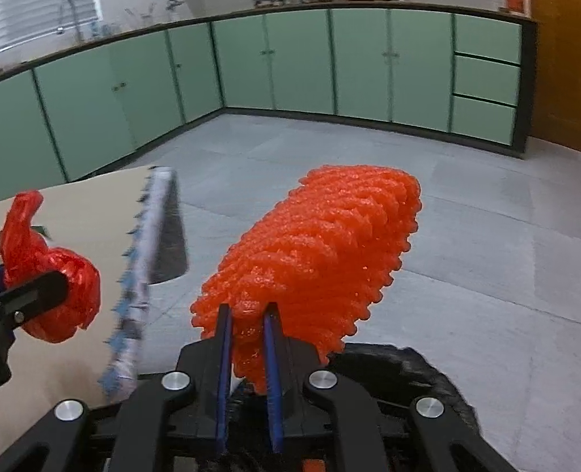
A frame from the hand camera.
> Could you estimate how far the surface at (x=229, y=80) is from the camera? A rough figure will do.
237 centimeters
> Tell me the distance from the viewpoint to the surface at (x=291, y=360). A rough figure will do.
9 centimeters
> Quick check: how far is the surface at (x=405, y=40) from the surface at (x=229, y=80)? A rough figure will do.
133 centimeters
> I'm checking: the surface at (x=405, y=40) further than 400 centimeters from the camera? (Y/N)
N
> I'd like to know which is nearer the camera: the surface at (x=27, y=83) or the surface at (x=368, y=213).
the surface at (x=368, y=213)
